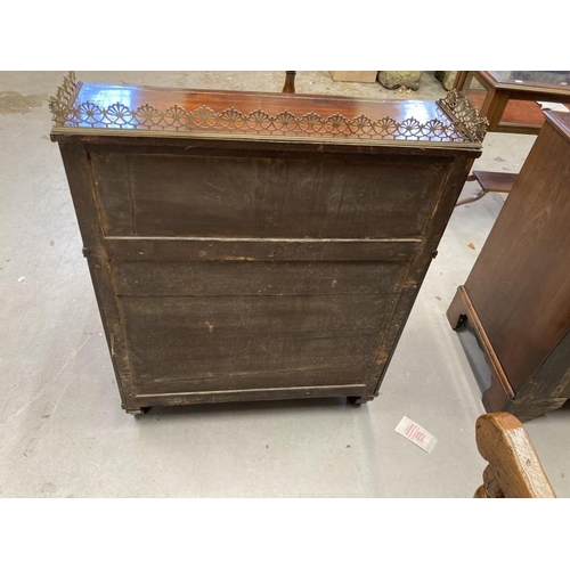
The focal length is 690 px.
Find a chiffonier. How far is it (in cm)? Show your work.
Location: (255, 231)
Endpoints: (84, 245), (447, 218)
Size in pixels = sqrt((447 - 84)**2 + (245 - 218)**2) = 364 px
Real size ~ 77.2 cm
Distance from the camera = focal length * real size / size in pixels = 690 * 77.2 / 364 = 146.3 cm
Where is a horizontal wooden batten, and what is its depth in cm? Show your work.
Location: (257, 250)
Endpoints: (92, 252), (416, 250)
Size in pixels = sqrt((416 - 92)**2 + (252 - 250)**2) = 324 px
Real size ~ 69.6 cm
Distance from the camera = focal length * real size / size in pixels = 690 * 69.6 / 324 = 148.2 cm
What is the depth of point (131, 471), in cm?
179.6
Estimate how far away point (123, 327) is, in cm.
161.7
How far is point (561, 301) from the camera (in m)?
1.72
